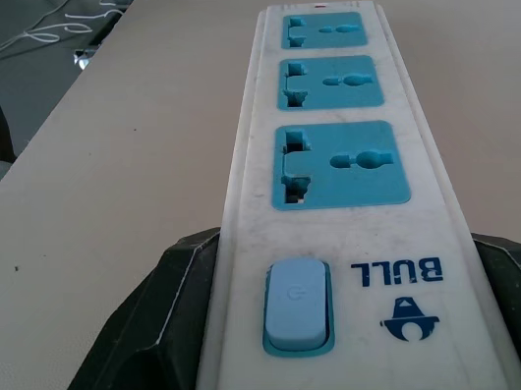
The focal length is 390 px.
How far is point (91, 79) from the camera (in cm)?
20.4
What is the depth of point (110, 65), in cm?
21.4
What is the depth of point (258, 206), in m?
0.09
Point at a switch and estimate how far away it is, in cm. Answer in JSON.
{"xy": [294, 306], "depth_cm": 7.1}
